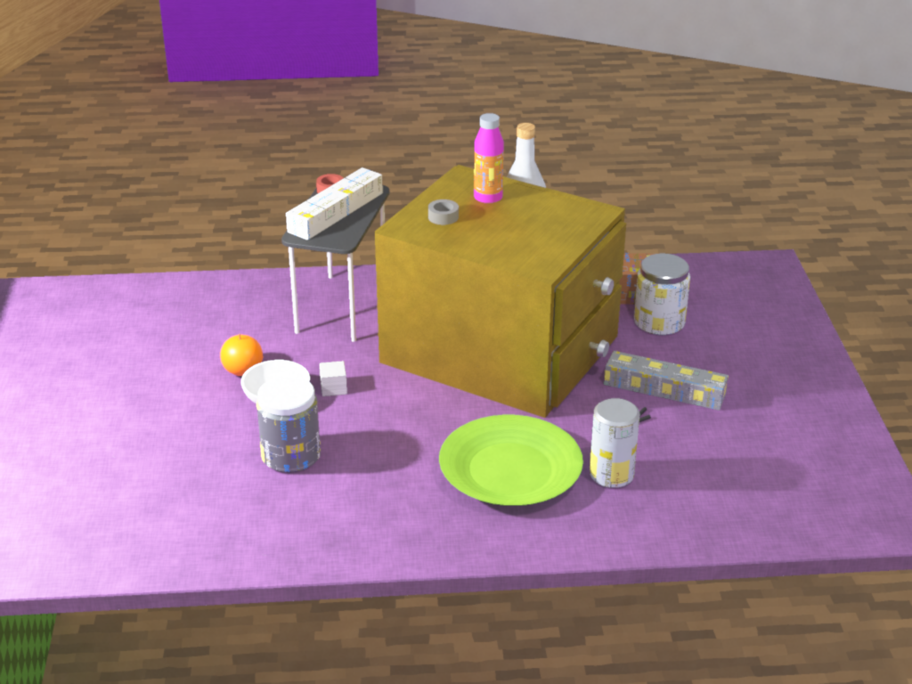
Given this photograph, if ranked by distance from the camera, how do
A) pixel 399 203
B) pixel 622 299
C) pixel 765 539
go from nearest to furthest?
pixel 765 539 → pixel 622 299 → pixel 399 203

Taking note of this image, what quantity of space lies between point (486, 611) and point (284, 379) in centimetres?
112.6

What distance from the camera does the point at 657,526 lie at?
6.809 feet

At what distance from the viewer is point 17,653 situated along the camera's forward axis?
9.011 ft

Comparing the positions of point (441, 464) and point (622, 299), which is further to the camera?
point (622, 299)

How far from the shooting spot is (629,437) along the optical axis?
2093 mm

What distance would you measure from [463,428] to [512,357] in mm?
136

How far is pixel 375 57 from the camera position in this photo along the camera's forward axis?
5357 mm

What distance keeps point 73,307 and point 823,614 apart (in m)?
1.69

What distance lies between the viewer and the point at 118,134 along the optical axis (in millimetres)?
5001

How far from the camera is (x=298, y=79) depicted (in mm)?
5378

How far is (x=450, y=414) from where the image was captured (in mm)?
2294

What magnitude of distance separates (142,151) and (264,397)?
9.714ft

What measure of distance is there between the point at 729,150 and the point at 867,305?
100.0 cm

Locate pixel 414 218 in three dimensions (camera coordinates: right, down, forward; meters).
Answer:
(-0.066, -0.197, 2.311)

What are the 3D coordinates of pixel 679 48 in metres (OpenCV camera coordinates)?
(0.854, -1.124, 5.556)

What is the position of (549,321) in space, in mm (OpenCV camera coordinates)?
(141, -32, 2183)

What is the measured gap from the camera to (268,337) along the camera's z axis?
2471 mm

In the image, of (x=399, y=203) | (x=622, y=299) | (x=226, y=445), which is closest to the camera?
(x=226, y=445)

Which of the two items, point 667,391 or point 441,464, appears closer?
point 441,464

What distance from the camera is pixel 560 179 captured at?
473.3 centimetres

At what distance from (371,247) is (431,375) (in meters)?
2.05
